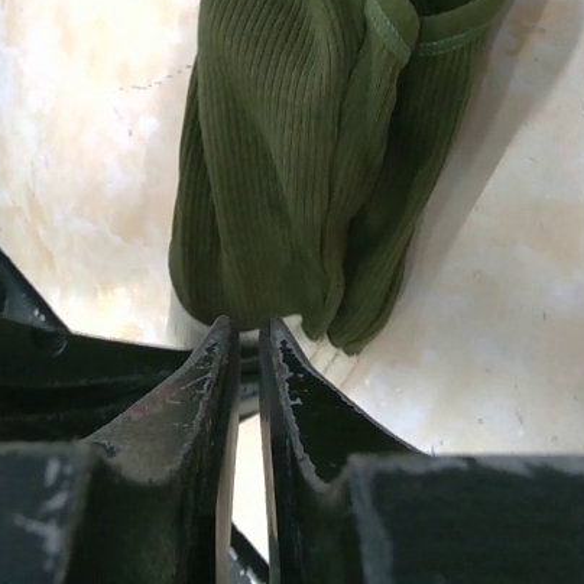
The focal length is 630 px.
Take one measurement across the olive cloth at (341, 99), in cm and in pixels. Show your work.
Physical size ≈ 7.0 cm
Edges: (194, 69), (459, 124)
Apparent size = sqrt((459 - 194)^2 + (124 - 69)^2) = 271 px
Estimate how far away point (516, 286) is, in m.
0.156
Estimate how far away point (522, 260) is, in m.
0.154
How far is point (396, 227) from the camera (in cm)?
16.5
